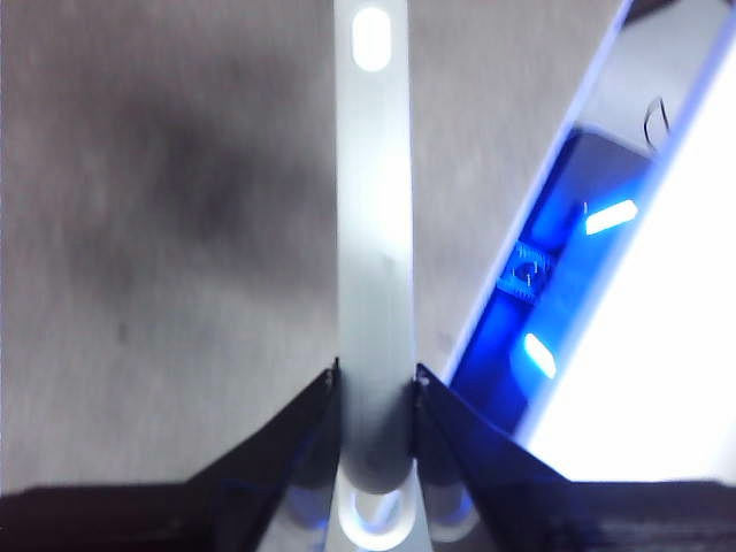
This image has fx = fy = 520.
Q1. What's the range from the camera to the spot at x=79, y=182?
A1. Somewhere near 0.255 metres.

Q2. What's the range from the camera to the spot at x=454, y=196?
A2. Somewhere near 0.251 metres.

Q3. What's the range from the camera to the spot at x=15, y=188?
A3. Somewhere near 0.256 metres.

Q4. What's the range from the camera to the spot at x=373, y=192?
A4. Somewhere near 0.117 metres.

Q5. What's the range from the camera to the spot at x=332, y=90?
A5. Somewhere near 0.250 metres.

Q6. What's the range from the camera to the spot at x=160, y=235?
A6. Somewhere near 0.256 metres.

